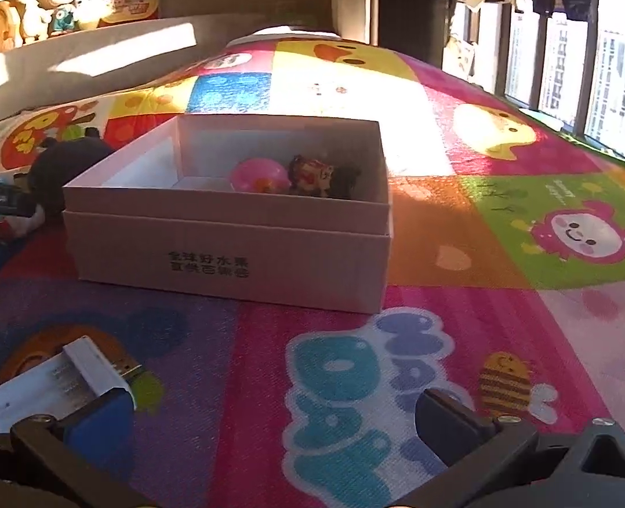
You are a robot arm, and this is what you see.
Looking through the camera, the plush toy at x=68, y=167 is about 0.314 m away.
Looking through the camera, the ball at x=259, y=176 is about 0.346 m away.
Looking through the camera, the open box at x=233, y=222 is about 0.226 m away.
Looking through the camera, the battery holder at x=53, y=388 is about 0.170 m away.
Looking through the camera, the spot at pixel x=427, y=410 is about 0.120 m away.
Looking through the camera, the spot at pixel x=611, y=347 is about 0.220 m away.
